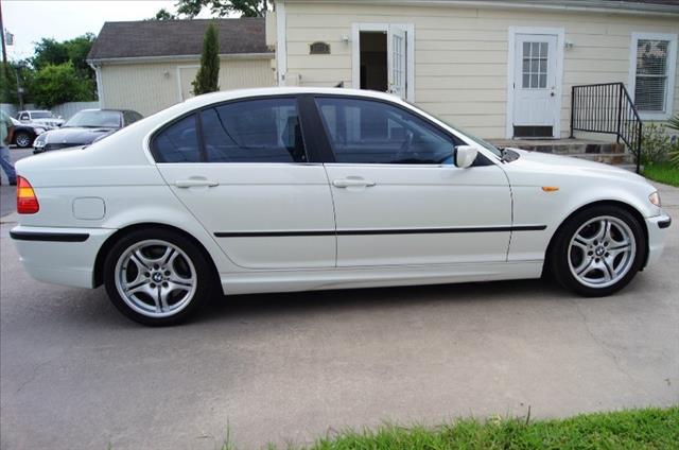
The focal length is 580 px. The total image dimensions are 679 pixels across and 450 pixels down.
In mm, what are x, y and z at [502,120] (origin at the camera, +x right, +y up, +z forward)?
(3210, 2060, 11352)

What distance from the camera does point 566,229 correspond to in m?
4.22

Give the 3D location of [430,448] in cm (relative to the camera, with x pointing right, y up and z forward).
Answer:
(39, -96, 246)

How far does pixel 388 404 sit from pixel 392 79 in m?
8.13

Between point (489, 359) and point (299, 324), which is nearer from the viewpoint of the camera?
point (489, 359)

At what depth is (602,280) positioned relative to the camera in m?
4.37

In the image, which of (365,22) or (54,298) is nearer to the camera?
(54,298)

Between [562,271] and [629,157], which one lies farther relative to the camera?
[629,157]

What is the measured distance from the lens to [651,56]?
39.4ft

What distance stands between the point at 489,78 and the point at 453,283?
294 inches

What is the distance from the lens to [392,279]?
4.15 m

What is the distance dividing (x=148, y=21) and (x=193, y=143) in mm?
24274

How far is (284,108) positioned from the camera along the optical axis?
4.10m

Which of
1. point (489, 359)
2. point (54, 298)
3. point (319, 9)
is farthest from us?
point (319, 9)

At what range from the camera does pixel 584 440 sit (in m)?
2.47

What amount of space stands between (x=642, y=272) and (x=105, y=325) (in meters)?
4.35

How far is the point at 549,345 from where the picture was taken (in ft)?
11.7

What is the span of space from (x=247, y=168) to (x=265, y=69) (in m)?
20.0

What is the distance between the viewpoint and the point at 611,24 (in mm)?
11453

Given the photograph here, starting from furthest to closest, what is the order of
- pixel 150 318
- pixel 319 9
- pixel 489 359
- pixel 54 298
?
pixel 319 9, pixel 54 298, pixel 150 318, pixel 489 359

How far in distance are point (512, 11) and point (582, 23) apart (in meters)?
1.54

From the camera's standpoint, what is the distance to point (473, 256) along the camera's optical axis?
4180 millimetres

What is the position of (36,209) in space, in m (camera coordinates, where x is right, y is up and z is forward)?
(-2.04, 0.10, 3.87)
